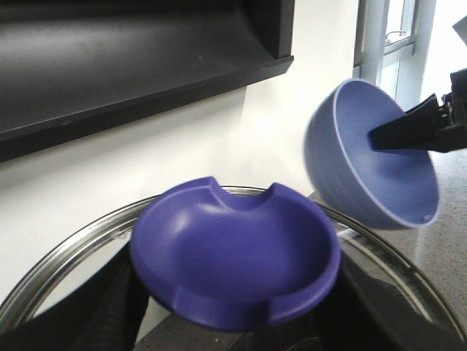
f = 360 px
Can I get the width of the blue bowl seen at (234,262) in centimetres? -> 5.7 cm
